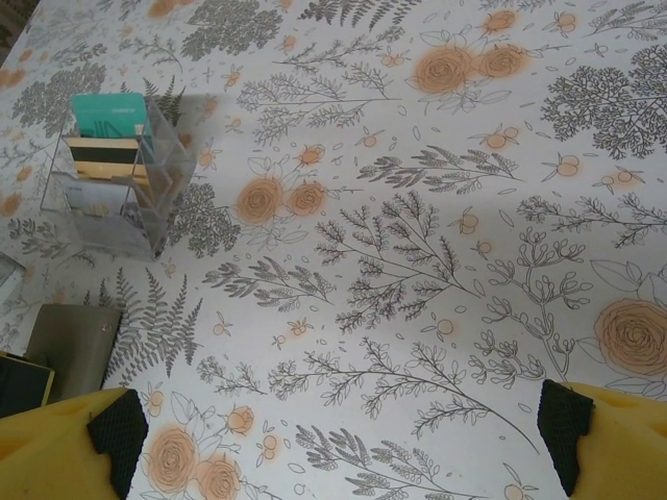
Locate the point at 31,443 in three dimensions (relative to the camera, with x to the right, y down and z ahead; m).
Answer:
(-0.052, 0.033, 0.068)

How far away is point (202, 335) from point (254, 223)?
9.3 centimetres

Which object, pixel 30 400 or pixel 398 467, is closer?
pixel 398 467

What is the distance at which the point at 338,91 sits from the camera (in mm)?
335

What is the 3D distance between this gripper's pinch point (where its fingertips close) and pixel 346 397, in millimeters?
163

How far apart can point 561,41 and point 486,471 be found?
0.281 m

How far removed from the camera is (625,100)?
251 mm

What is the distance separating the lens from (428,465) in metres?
0.219

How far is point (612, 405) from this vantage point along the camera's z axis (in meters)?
0.074

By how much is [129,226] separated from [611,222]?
33.9 cm

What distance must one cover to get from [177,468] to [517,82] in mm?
350

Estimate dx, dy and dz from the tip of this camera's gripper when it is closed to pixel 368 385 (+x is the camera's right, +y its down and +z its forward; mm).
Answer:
(18, 47, 152)

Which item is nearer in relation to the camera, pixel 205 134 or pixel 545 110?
pixel 545 110

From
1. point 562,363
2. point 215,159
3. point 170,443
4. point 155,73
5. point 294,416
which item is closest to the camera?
point 562,363

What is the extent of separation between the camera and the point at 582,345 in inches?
8.44

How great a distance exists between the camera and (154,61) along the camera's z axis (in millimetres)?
442

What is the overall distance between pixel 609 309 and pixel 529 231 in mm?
59

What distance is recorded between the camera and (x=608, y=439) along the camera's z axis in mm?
70

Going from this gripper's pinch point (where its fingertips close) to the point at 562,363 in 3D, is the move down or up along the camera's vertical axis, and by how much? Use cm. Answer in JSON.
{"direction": "down", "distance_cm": 2.5}

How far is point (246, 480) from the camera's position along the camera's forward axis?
9.83 inches

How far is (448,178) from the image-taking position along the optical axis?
274mm

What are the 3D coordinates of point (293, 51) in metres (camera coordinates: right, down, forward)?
(-0.039, -0.181, 0.370)

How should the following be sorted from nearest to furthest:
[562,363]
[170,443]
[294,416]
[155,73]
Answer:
1. [562,363]
2. [294,416]
3. [170,443]
4. [155,73]

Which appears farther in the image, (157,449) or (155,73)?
(155,73)

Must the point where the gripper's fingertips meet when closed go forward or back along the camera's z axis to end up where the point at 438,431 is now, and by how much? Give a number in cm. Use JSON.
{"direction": "forward", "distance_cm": 13.0}

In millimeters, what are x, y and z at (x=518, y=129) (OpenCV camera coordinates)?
(121, -80, 269)

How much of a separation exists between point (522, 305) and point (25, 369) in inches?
12.44
